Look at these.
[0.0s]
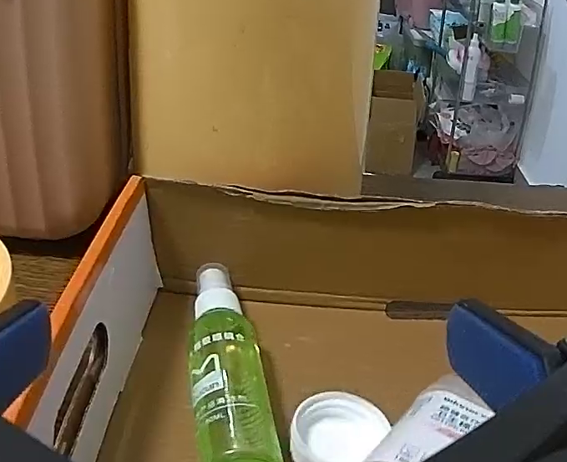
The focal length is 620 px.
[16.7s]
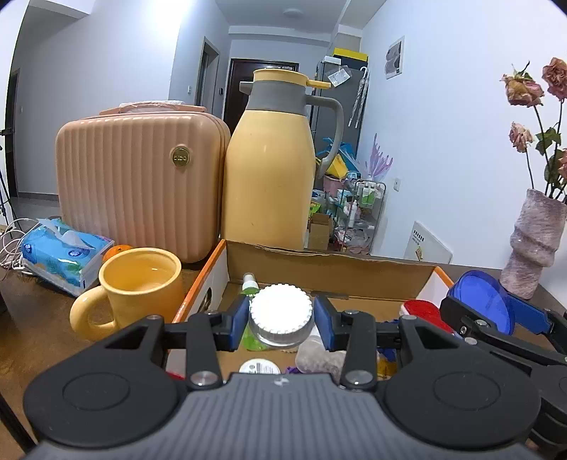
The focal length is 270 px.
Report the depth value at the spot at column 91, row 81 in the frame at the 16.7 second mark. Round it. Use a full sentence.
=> The camera is separated from the spot at column 91, row 81 in the frame at the 16.7 second mark by 197 centimeters.
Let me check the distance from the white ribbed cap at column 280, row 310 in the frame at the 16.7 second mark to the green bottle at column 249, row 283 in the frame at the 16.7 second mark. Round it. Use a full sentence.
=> The vector from the white ribbed cap at column 280, row 310 in the frame at the 16.7 second mark to the green bottle at column 249, row 283 in the frame at the 16.7 second mark has a length of 21 centimeters.
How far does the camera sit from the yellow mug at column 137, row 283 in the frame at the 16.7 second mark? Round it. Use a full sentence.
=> The yellow mug at column 137, row 283 in the frame at the 16.7 second mark lies at roughly 29 centimeters from the camera.
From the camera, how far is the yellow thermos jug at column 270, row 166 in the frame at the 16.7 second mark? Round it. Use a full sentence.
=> The camera sees the yellow thermos jug at column 270, row 166 in the frame at the 16.7 second mark at a depth of 34 centimeters.
